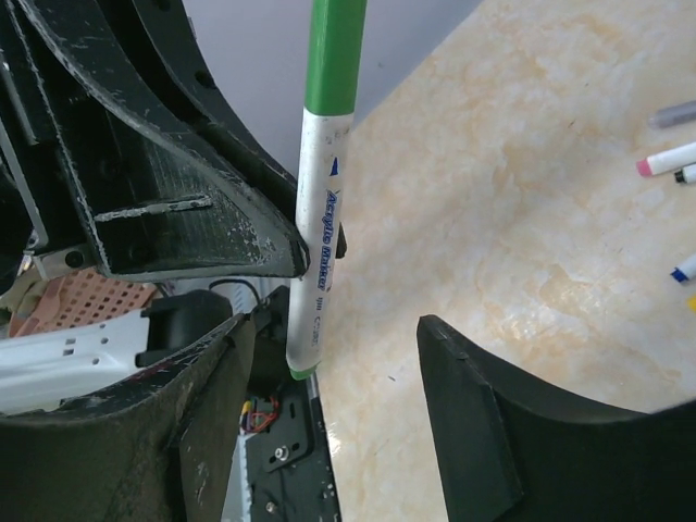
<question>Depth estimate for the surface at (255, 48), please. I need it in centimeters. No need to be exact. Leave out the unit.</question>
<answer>51</answer>
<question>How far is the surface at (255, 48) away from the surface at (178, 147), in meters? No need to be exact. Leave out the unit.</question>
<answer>0.45</answer>
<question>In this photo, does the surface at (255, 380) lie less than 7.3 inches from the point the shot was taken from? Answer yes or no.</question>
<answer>no</answer>
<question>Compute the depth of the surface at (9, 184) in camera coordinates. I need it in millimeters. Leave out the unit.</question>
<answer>177</answer>
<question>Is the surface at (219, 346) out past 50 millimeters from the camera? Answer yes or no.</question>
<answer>yes</answer>
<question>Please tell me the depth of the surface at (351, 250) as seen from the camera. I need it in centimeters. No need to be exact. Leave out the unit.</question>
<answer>46</answer>
